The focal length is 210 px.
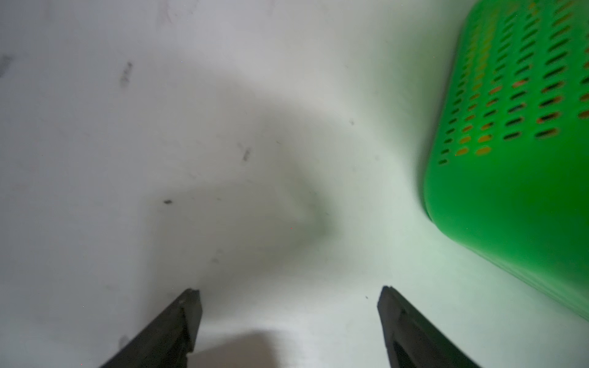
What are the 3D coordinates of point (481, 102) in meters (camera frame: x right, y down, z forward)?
(0.113, -0.043, 0.122)

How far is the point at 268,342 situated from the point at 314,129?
11.2cm

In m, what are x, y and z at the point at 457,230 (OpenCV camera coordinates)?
(0.102, 0.029, 0.126)

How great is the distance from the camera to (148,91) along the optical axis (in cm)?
9.5

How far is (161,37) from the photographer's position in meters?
0.098

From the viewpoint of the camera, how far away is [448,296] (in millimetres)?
156

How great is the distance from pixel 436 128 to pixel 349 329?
150 mm

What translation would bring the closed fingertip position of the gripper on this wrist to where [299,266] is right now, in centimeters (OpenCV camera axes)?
(0.5, -0.5, 2.1)

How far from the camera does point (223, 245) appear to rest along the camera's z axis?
0.337ft

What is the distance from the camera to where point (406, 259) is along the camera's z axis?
0.470 ft

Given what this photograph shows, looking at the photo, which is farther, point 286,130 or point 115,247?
point 286,130

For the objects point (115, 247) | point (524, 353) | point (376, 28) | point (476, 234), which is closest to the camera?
point (115, 247)

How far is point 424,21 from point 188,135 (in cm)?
19.5

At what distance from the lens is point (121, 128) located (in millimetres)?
91

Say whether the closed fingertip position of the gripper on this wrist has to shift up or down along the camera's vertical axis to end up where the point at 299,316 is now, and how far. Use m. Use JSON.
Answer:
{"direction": "down", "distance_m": 0.020}

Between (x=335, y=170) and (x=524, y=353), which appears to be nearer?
(x=335, y=170)

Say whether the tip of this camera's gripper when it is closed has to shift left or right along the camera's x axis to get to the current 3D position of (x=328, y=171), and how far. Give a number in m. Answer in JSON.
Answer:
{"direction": "right", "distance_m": 0.023}

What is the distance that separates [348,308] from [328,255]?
0.034 metres

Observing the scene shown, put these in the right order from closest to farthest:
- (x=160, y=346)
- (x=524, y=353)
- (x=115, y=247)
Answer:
1. (x=160, y=346)
2. (x=115, y=247)
3. (x=524, y=353)

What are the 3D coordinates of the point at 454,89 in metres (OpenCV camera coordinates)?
(0.119, -0.062, 0.150)

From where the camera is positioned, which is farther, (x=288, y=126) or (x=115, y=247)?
(x=288, y=126)

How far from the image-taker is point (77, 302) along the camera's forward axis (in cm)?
8.2

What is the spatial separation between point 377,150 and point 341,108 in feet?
0.119

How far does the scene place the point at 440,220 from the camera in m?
0.134

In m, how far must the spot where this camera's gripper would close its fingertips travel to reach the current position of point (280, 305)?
0.021

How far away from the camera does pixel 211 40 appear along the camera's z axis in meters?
0.106
